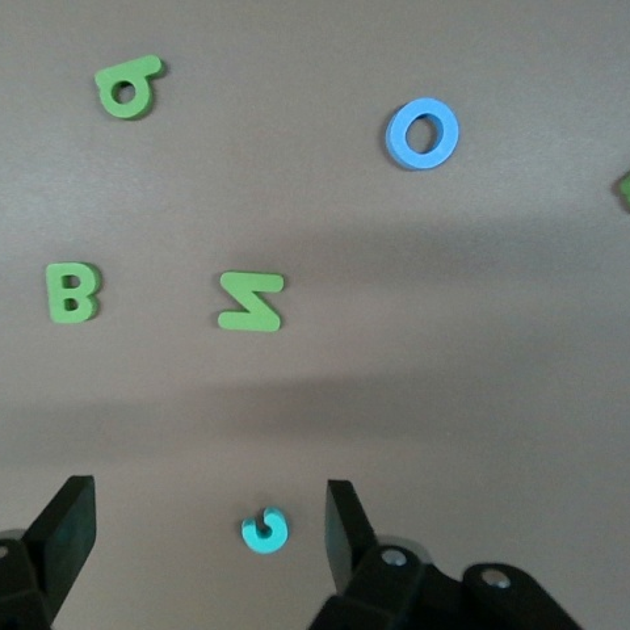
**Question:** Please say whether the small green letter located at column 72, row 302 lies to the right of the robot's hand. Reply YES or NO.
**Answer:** NO.

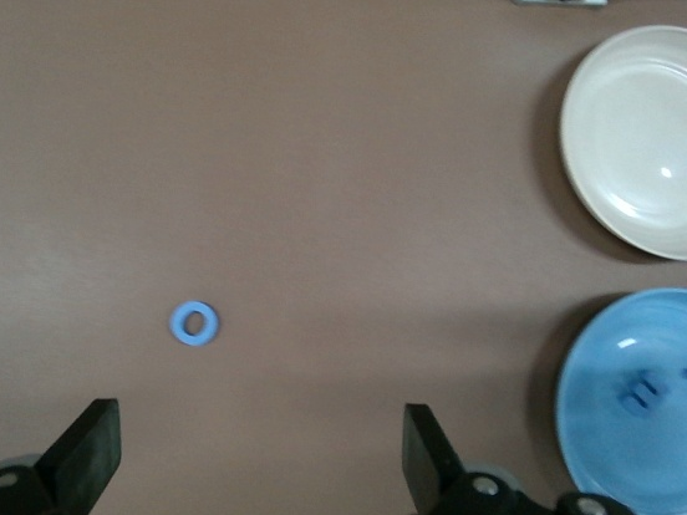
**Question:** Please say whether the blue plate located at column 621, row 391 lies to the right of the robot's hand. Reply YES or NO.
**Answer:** YES.

